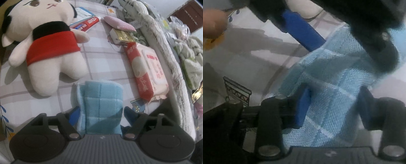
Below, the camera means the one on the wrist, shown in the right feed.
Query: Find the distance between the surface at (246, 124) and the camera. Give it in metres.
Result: 0.090 m
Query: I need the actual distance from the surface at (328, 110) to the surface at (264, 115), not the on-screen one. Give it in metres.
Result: 0.048 m
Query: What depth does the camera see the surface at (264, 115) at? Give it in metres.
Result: 0.087 m
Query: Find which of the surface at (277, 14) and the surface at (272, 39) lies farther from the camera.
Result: The surface at (272, 39)
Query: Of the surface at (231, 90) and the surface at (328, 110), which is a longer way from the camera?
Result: The surface at (231, 90)
